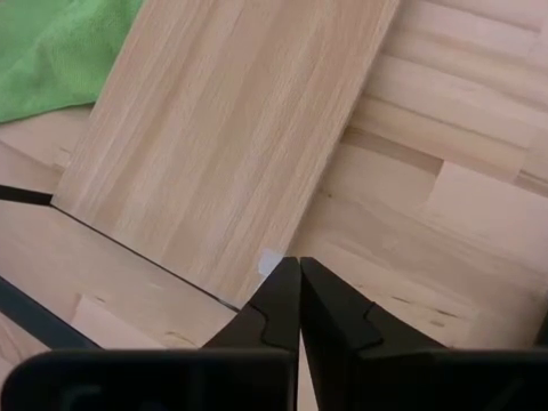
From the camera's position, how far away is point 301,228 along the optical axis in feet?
0.97

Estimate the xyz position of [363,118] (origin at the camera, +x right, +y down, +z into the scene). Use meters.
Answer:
(0.071, -0.069, 0.295)

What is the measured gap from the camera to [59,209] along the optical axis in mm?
296

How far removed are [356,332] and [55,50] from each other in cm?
37.1

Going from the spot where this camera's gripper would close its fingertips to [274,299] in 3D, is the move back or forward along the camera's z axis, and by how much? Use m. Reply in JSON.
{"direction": "back", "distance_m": 0.033}

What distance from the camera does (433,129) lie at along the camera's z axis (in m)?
0.28

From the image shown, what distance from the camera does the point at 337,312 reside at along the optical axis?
71mm

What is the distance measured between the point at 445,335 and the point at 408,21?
0.797 ft

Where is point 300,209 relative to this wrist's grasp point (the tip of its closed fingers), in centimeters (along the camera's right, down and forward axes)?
(0.9, -1.7, 14.1)

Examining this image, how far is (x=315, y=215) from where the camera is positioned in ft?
0.96

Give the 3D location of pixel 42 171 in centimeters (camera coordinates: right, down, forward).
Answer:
(-22.7, -3.3, 35.7)

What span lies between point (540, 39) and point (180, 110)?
0.894ft

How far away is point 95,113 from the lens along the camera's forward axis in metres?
0.30

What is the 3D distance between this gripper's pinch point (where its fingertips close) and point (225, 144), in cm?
17.7

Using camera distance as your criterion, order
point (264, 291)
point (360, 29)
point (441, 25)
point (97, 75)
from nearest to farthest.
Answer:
point (264, 291) → point (360, 29) → point (441, 25) → point (97, 75)

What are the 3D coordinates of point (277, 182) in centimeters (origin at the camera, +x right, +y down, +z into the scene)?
(0.3, -1.6, 25.6)

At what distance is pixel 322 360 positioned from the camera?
0.08m

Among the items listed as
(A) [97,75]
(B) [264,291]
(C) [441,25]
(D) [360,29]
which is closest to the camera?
(B) [264,291]

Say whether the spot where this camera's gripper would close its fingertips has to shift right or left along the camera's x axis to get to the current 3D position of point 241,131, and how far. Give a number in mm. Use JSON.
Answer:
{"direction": "left", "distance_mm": 32}

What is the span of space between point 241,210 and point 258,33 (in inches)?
5.20

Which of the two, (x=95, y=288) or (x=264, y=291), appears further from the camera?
(x=95, y=288)

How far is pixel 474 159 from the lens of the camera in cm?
27.4

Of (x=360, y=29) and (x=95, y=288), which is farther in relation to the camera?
(x=95, y=288)

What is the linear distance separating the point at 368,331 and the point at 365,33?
243 millimetres

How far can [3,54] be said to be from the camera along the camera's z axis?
36.9 centimetres

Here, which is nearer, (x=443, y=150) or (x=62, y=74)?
(x=443, y=150)

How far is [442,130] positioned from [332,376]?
0.839 feet
